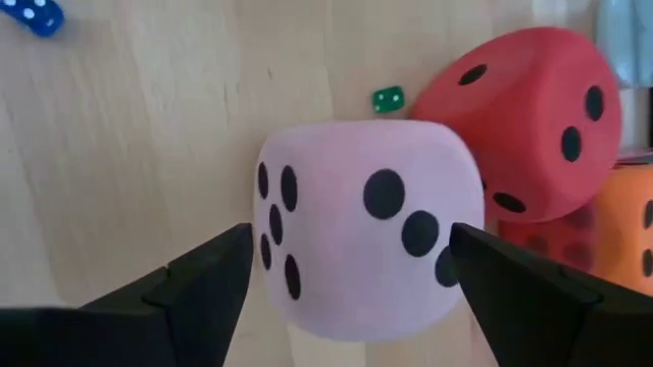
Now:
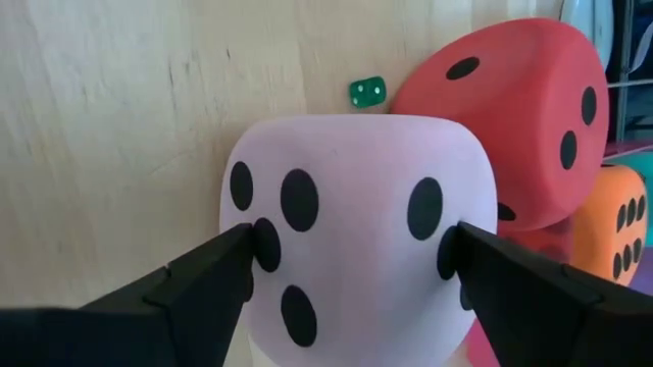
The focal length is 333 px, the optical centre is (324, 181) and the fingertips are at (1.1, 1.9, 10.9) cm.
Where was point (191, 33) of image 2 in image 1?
[241, 61]
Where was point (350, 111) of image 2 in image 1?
[371, 116]
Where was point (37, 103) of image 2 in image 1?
[135, 117]
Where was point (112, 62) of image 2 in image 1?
[185, 85]
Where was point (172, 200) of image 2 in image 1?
[224, 190]
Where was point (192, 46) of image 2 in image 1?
[242, 70]
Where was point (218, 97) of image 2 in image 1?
[261, 108]
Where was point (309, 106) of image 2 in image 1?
[335, 114]
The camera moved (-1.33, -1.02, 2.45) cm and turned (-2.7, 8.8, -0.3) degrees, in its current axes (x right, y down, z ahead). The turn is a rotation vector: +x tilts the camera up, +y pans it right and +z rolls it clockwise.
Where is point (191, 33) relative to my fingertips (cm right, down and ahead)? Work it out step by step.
In image 1: (241, 61)
Lens distortion: small
Without the rotation = (241, 61) rotated by (2.7, -8.8, 0.3) degrees = (183, 35)
Parallax in x = 183 - 191 = -8 px, too small to triangulate
Depth ~ 11.9 cm
Right of the camera = (x - centre x) * depth / focal length = (191 - 324) * 11.9 / 333 = -4.8 cm
Down from the camera = (y - centre y) * depth / focal length = (33 - 181) * 11.9 / 333 = -5.3 cm
Offset = (right, down, depth) - fingertips = (-4.8, -5.3, 11.9) - (1.1, 1.9, 10.9) = (-5.9, -7.2, 1.0) cm
Between the fingers? no
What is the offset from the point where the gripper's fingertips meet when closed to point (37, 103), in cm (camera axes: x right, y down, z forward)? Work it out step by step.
In image 1: (135, 117)
Lens distortion: small
Without the rotation = (135, 117) rotated by (2.7, -8.8, 0.3) degrees = (58, 91)
Parallax in x = 58 - 37 = 21 px
Pixels from centre = 58 - 324 = -266 px
Depth = (focal length * move right - pixels from centre * move ahead) / parallax = (333 * (-1.33) - (-266) * 2.45) / 21 = (-442.89 - (-651.7)) / 21 = 208.81 / 21 = 9.9 cm
Right of the camera = (x - centre x) * depth / focal length = (37 - 324) * 9.9 / 333 = -8.5 cm
Down from the camera = (y - centre y) * depth / focal length = (103 - 181) * 9.9 / 333 = -2.3 cm
Offset = (right, down, depth) - fingertips = (-8.5, -2.3, 9.9) - (1.1, 1.9, 10.9) = (-9.6, -4.2, -1.0) cm
Between the fingers? no
